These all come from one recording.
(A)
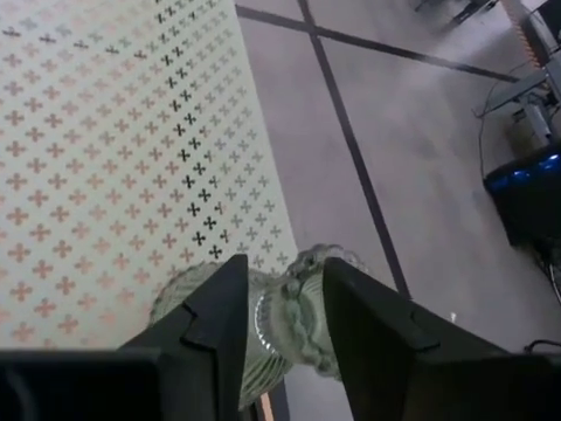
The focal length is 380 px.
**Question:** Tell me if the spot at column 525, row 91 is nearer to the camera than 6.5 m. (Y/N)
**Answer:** Y.

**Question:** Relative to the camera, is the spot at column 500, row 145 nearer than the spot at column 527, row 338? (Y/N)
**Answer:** N.

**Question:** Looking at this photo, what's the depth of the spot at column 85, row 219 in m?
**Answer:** 0.16 m.

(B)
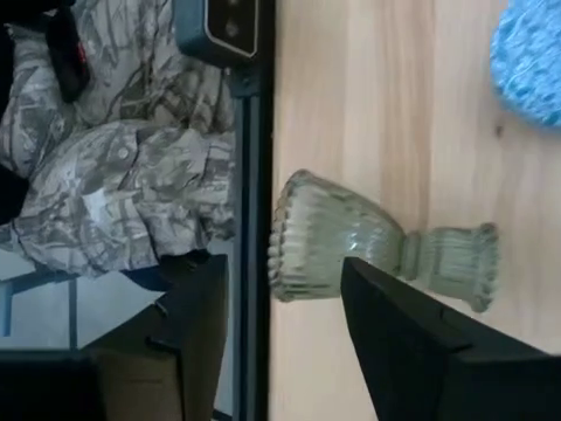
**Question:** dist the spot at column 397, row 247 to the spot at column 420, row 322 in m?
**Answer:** 0.10 m.

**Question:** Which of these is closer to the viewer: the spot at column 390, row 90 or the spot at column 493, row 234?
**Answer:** The spot at column 493, row 234.

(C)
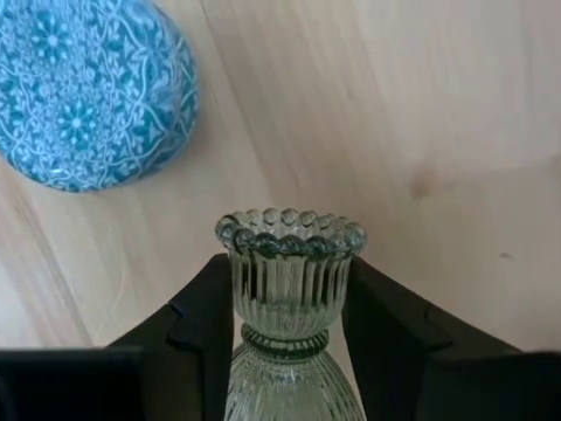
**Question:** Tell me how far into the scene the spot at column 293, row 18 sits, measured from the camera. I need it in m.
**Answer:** 0.13 m.

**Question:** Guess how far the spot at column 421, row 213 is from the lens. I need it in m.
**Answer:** 0.13 m.

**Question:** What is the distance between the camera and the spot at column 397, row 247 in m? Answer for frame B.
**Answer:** 0.17 m.

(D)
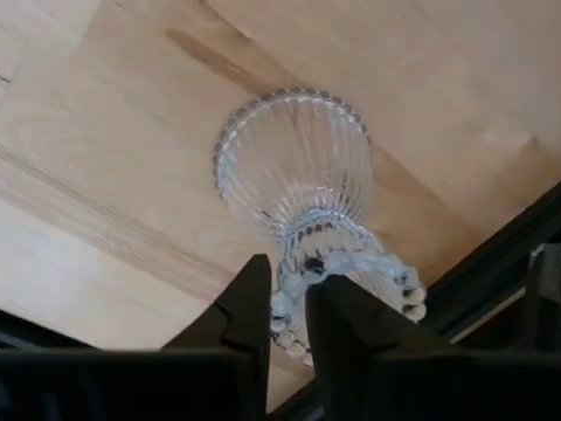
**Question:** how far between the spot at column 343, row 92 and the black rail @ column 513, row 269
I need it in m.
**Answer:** 0.13 m.

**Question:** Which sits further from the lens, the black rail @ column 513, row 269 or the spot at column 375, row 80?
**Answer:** The black rail @ column 513, row 269.

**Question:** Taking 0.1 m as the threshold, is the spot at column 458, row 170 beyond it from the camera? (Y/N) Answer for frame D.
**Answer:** Y.

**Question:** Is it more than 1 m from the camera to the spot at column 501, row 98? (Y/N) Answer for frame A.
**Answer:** Y.

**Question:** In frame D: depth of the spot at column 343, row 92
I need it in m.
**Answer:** 0.15 m.

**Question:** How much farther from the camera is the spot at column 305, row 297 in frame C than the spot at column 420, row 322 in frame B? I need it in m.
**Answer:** 0.03 m.

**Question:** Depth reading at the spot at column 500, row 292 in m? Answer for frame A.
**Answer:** 2.16 m.

